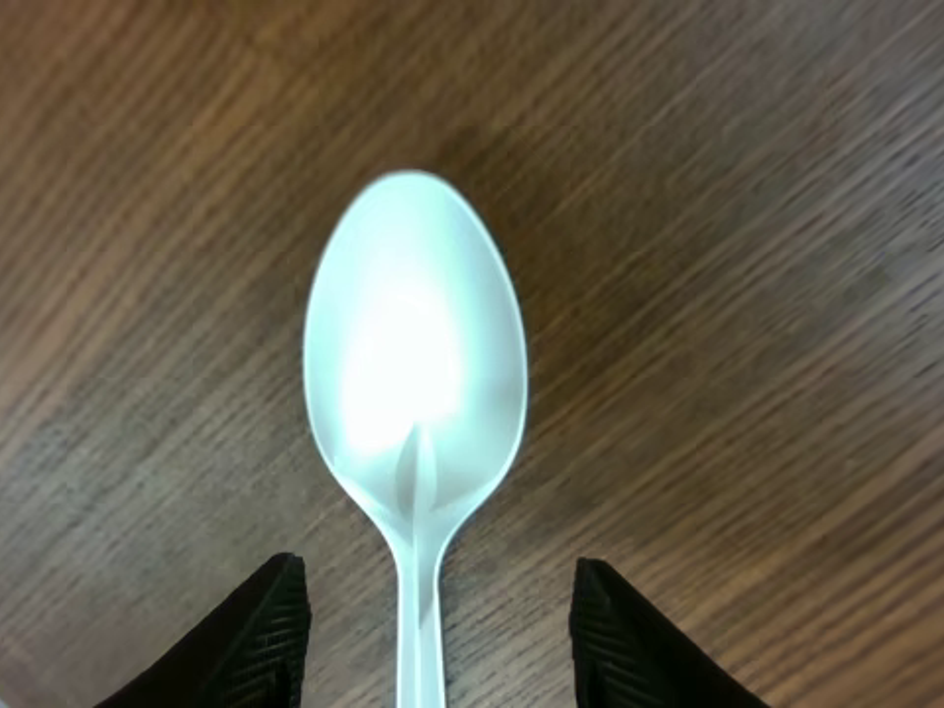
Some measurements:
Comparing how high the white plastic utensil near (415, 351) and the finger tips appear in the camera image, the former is higher.
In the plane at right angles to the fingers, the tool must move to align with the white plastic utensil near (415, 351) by 4 millimetres to the left and 26 millimetres up.
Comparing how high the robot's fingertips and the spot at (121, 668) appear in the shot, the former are higher.
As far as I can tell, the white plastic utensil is 110 millimetres from the camera.
